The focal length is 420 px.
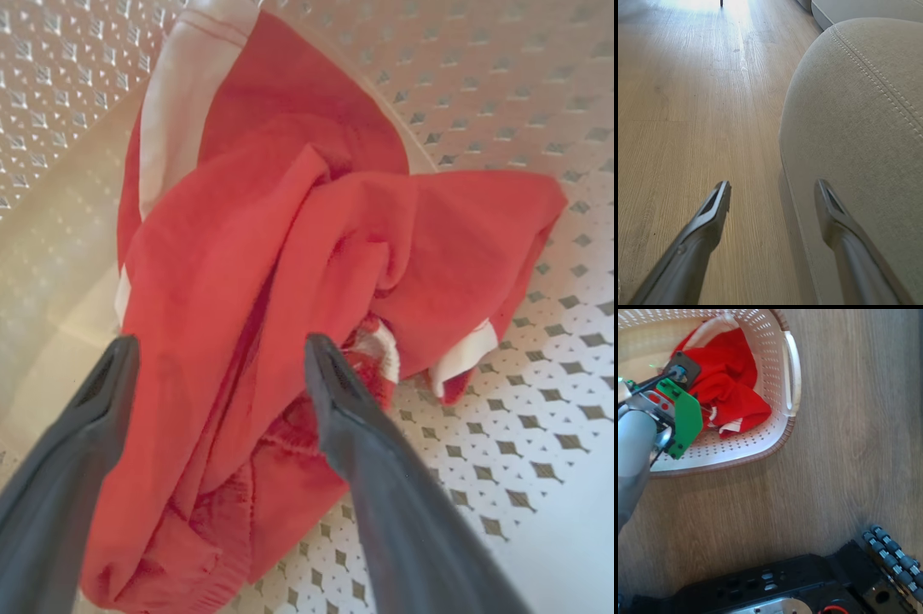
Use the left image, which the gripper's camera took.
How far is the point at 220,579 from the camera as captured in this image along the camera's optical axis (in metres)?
0.160

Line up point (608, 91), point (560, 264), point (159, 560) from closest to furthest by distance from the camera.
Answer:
1. point (608, 91)
2. point (159, 560)
3. point (560, 264)

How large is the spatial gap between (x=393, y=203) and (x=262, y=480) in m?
0.117

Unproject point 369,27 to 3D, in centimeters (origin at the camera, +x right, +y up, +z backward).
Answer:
(2.3, 10.5, -15.7)

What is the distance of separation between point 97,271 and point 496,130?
180mm

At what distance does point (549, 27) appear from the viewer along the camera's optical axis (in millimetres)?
125

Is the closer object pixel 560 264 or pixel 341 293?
pixel 341 293

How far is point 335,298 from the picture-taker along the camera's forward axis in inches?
5.86

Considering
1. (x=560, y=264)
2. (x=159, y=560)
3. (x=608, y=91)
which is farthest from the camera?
(x=560, y=264)

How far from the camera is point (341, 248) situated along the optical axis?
5.96 inches

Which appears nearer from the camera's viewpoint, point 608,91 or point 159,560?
point 608,91

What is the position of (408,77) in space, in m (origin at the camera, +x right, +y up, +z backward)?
(0.039, 0.091, -0.170)

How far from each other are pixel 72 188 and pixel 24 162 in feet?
0.087

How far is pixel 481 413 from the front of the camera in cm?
17.9

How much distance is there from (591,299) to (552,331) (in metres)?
0.017

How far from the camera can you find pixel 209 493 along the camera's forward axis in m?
0.163

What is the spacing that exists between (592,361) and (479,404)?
42mm

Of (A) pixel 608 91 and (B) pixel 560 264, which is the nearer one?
(A) pixel 608 91

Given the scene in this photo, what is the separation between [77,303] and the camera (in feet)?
0.622

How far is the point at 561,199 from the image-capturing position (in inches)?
6.50

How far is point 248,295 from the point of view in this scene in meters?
0.143

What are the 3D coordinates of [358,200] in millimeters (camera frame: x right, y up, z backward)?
(17, 37, -146)
